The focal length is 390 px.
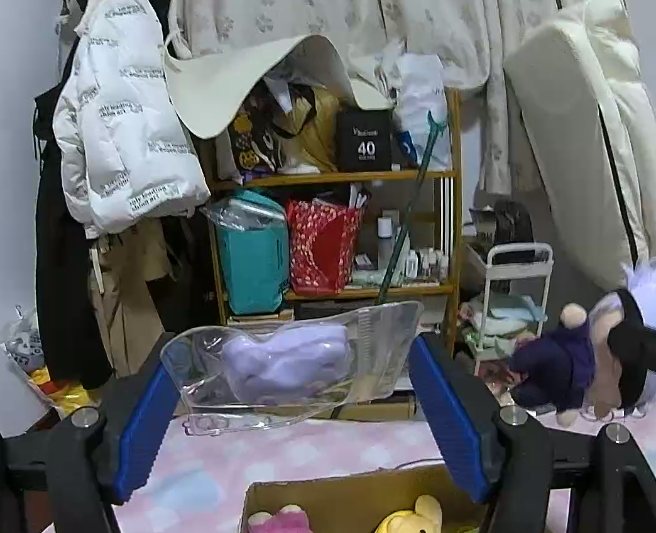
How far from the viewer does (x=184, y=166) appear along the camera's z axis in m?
0.729

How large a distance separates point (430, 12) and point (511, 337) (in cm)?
99.8

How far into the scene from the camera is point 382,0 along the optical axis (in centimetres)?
106.6

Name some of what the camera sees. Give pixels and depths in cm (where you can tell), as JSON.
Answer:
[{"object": "clear plastic bag", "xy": [291, 369]}, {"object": "cluttered wooden shelf", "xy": [342, 230], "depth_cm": 103.0}, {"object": "cream mattress", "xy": [592, 142], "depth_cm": 67.4}, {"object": "open cardboard box", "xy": [349, 494], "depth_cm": 31.3}, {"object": "pink checked bedsheet", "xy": [304, 451], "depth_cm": 49.3}, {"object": "small white trolley", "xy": [511, 293], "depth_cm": 116.2}]

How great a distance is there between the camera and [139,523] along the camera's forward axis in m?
0.350

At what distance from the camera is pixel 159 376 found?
0.091m

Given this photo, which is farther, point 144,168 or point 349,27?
point 349,27

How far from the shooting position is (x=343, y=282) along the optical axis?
3.583 ft

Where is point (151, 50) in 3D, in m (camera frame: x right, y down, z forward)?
(-0.415, -0.510, 0.747)

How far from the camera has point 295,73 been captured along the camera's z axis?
975mm

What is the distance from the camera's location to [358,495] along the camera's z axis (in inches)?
12.40

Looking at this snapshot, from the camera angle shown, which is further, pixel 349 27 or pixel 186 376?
pixel 349 27

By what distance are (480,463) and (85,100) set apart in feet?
2.874

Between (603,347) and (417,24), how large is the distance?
1.195 metres

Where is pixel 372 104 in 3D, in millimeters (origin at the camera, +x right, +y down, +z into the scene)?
(130, -452, 1021)

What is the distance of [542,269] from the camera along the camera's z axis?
878 mm

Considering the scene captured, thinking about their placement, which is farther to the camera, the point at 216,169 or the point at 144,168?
the point at 216,169

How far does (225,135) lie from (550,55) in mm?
841
